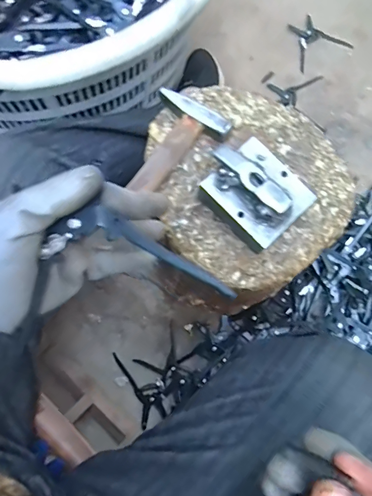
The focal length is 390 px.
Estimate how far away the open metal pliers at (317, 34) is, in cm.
89.8
